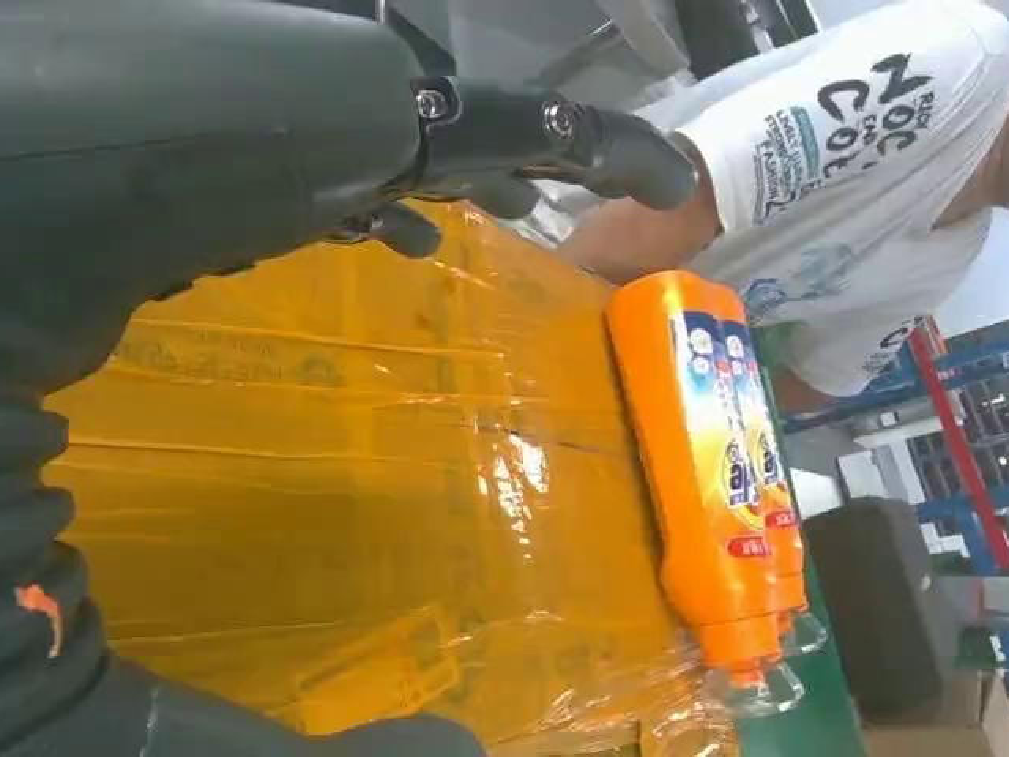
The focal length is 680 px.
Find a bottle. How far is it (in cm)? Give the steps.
Location: (719, 568)
Endpoints: (657, 275), (743, 689)
Apparent size = sqrt((743 - 657)**2 + (689 - 275)**2) = 423 px
Physical size ~ 28.1 cm
Distance from the camera = focal length * physical size / apparent size = 680 * 28.1 / 423 = 45.2 cm
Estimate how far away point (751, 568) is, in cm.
43.3
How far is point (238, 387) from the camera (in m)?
0.25
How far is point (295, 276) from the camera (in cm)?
28.4
